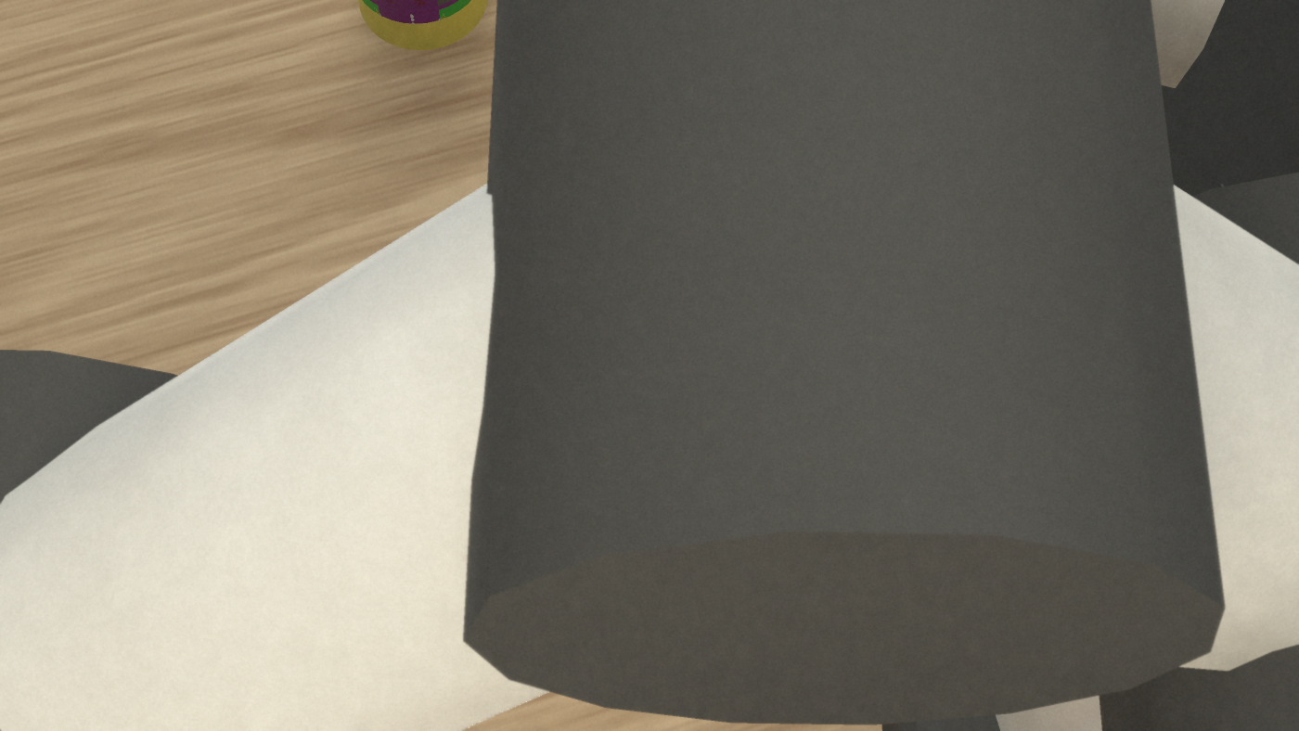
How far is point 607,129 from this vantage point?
0.201 metres

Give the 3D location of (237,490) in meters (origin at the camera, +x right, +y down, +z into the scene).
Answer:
(-0.056, 0.017, 0.238)

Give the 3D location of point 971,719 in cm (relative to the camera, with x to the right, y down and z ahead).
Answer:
(8.2, 9.0, 45.2)

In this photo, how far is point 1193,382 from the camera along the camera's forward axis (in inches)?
8.06

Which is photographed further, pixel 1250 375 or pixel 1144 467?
pixel 1250 375

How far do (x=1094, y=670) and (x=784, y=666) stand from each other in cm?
3.9

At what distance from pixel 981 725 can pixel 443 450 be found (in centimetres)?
26.8

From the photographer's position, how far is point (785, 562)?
0.596ft

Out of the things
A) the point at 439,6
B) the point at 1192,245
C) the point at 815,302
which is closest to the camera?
the point at 815,302

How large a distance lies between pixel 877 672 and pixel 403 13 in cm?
37.6

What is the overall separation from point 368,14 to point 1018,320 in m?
0.416

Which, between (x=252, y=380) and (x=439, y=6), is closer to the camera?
(x=252, y=380)

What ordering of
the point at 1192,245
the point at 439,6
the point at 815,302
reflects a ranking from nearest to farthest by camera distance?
the point at 815,302
the point at 1192,245
the point at 439,6

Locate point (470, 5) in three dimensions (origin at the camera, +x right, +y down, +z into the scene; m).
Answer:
(-0.057, -0.115, 0.563)

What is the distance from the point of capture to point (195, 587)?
242mm

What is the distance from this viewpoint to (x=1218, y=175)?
1.822 feet

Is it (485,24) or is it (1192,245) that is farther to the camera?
(485,24)

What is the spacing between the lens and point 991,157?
191mm

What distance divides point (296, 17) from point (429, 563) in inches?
15.23

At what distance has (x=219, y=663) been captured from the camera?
0.798ft

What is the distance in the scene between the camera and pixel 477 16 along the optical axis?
57.2 centimetres

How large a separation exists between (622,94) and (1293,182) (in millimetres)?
150

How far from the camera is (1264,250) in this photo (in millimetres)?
261
